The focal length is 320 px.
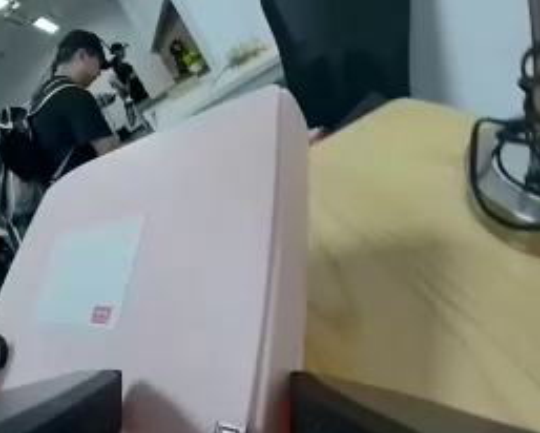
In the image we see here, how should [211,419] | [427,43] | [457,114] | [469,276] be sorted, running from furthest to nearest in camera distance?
[427,43], [457,114], [469,276], [211,419]

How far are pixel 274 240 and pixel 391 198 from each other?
208 mm

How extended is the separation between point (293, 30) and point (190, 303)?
98.2 centimetres

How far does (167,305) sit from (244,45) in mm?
1416

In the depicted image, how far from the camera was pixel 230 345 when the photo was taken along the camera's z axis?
9.1 cm

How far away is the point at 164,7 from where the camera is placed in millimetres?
2555

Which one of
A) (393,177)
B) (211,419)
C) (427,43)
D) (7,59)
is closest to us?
(211,419)

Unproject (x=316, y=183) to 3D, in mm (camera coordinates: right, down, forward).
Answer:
(51, -35, 349)

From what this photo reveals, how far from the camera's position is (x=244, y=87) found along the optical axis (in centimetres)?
104.3

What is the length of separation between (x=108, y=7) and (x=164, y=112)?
15.866 ft

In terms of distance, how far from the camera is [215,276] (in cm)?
10.1

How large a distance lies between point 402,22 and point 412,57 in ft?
0.64

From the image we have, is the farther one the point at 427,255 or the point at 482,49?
the point at 482,49

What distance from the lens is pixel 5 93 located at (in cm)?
400.0

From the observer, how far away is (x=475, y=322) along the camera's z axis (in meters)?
0.17

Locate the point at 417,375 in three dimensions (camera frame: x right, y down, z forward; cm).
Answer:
(8.3, 8.5, 16.1)

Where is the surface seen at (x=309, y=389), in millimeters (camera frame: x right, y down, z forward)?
(12, 47, 81)

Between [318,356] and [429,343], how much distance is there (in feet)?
0.22

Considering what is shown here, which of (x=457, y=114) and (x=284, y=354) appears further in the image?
(x=457, y=114)

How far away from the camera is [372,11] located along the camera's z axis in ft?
2.11

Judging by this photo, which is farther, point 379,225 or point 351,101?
point 351,101

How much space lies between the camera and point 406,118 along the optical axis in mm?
386

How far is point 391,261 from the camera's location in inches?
9.05
